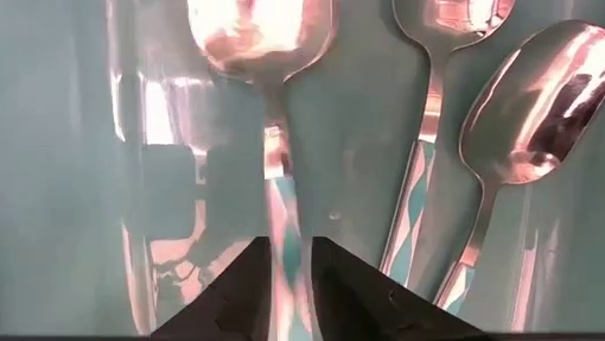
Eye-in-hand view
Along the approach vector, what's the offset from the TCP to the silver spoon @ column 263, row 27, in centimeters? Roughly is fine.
About 3 centimeters.

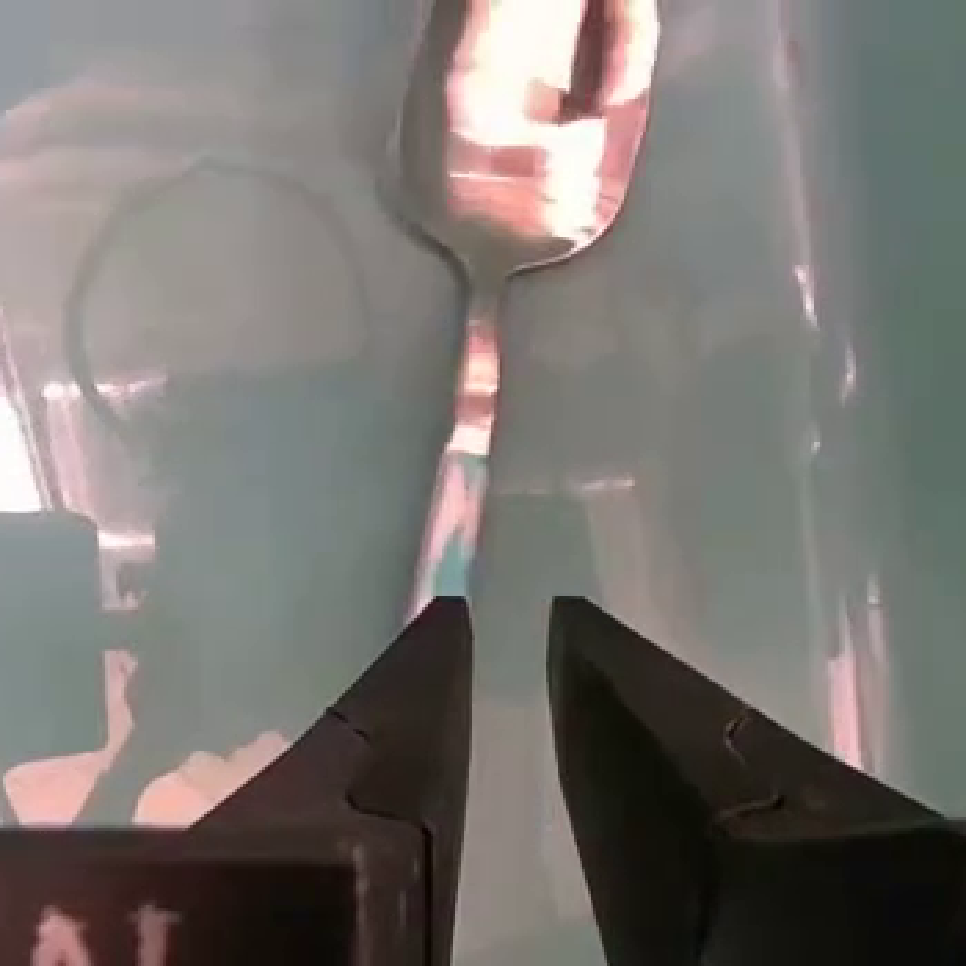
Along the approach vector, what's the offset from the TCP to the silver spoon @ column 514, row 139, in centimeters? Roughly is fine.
About 5 centimeters.

